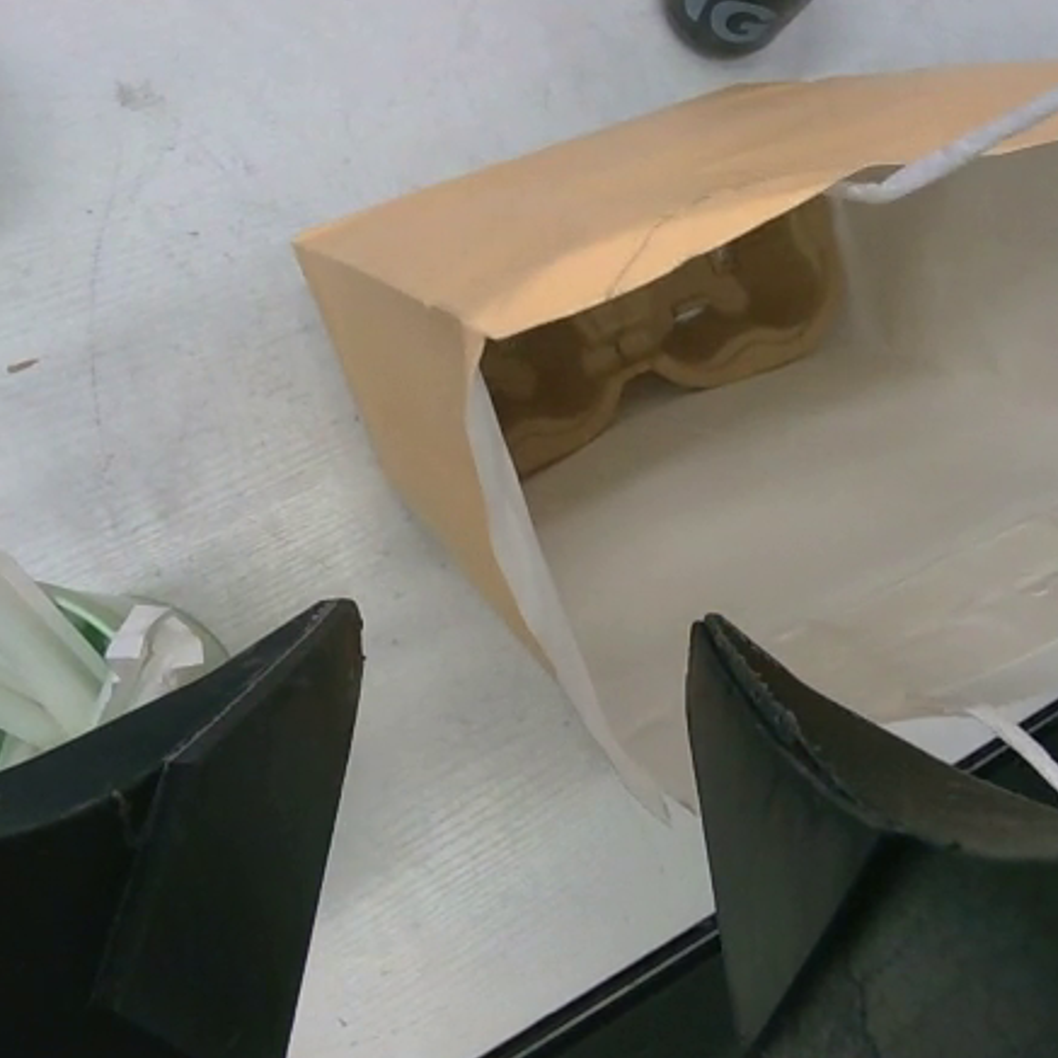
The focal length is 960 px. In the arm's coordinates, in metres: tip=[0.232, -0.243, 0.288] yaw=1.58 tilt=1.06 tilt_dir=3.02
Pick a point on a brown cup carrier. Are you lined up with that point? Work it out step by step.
Brown cup carrier: at (746, 308)
Spot straight below the gripper: (403, 654)
Gap right in the image ~ 0.136 m
Gap up in the image ~ 0.148 m
Image right, in the arm's axes = (cos(yaw), sin(yaw)) = (cos(1.58), sin(1.58)) = (-0.009, 1.000)
Image up, in the arm's axes = (-sin(yaw), cos(yaw)) = (-1.000, -0.009)
Move = gap right * image right + gap up * image up = 0.136 * (-0.009, 1.000) + 0.148 * (-1.000, -0.009) = (-0.149, 0.135) m
Goal = tip + move = (0.232, -0.243) + (-0.149, 0.135) = (0.083, -0.108) m
Length of the move = sqrt((-0.149)**2 + 0.135**2) = 0.201 m
Lined up (within 0.02 m)? 0.201 >= 0.02, so no
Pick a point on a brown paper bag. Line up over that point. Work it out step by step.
Brown paper bag: at (1054, 422)
Spot straight below the gripper: (403, 654)
Gap right in the image ~ 0.194 m
Gap up in the image ~ 0.074 m
Image right, in the arm's axes = (cos(yaw), sin(yaw)) = (cos(1.58), sin(1.58)) = (-0.009, 1.000)
Image up, in the arm's axes = (-sin(yaw), cos(yaw)) = (-1.000, -0.009)
Move = gap right * image right + gap up * image up = 0.194 * (-0.009, 1.000) + 0.074 * (-1.000, -0.009) = (-0.076, 0.193) m
Goal = tip + move = (0.232, -0.243) + (-0.076, 0.193) = (0.156, -0.050) m
Length of the move = sqrt((-0.076)**2 + 0.193**2) = 0.207 m
Lined up before moving (within 0.02 m)? 0.207 >= 0.02, so no
